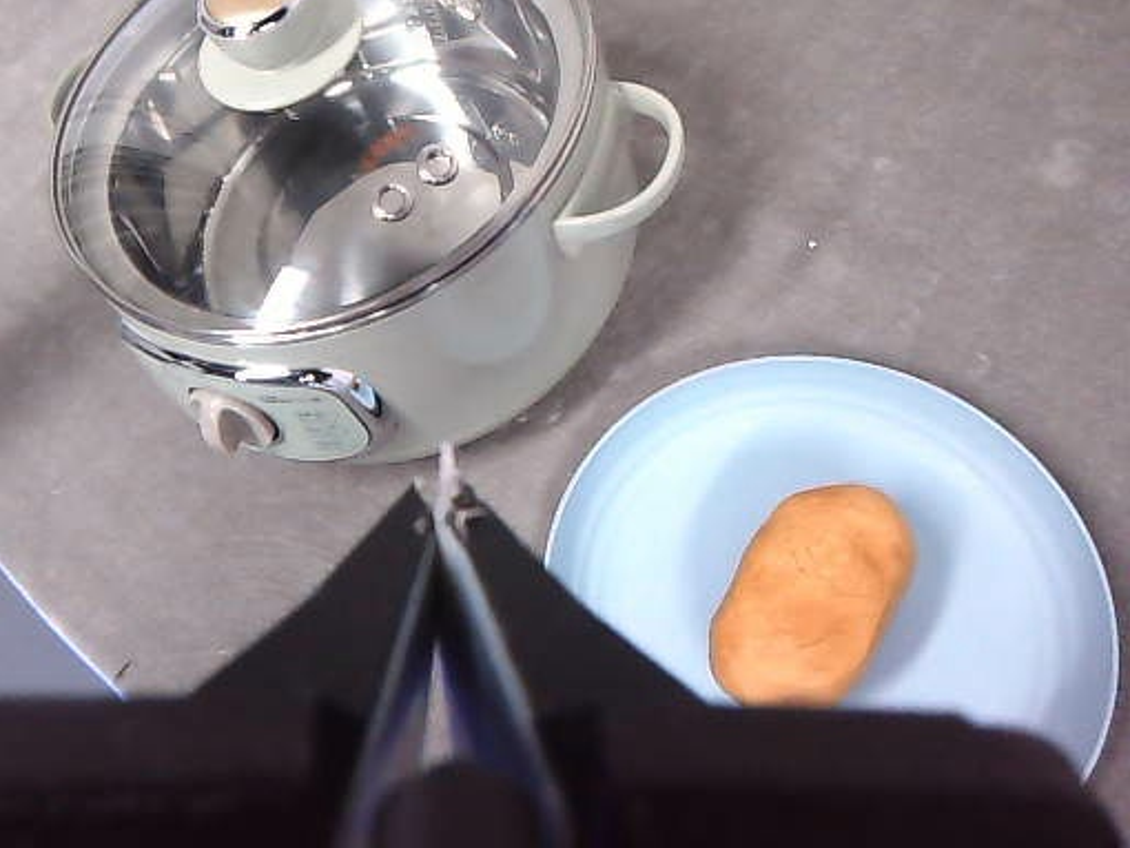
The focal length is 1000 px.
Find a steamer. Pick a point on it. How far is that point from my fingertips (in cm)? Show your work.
Where the fingertips would meet: at (439, 505), depth ≈ 13.4 cm
Steamer: at (468, 319), depth ≈ 37.6 cm
Ahead = object depth − fingertip depth = 37.6 − 13.4 = 24.2 cm
Right of the fingertips ≈ 1.1 cm
Down from the fingertips ≈ -2.3 cm
Straight-line distance = √(ahead² + right² + down²) = √(24.2² + 1.1² + (-2.3)²) = 24.3 cm
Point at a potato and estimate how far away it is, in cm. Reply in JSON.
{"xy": [812, 594], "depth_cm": 34.1}
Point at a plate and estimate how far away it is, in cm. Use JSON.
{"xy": [1022, 561], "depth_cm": 37.5}
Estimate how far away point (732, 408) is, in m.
0.428
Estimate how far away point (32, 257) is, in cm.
61.2
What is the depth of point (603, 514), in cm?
42.2
